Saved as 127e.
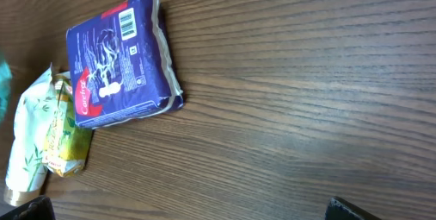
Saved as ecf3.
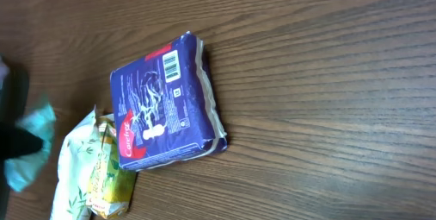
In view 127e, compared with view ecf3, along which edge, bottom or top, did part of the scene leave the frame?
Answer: Top.
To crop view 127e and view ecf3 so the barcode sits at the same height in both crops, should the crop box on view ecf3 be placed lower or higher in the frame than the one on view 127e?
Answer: Lower.
